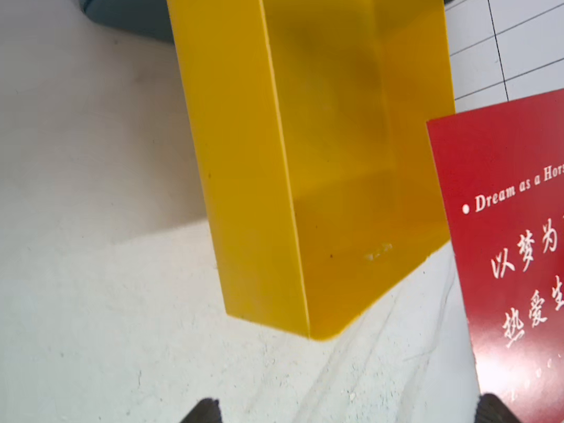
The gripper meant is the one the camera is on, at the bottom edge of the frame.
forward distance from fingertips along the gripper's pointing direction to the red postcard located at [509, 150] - 7.4 cm
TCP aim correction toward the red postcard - Right: 7.0 cm, then up: 4.4 cm
